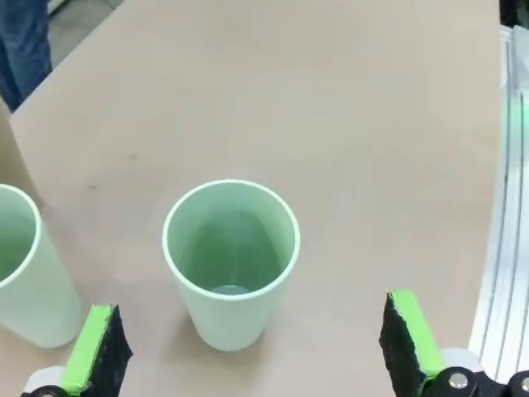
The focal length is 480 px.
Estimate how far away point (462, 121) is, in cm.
56.3
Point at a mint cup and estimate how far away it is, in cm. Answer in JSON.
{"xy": [232, 234], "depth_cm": 36.5}
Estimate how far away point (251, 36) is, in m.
0.67
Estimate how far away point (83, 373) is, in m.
0.10
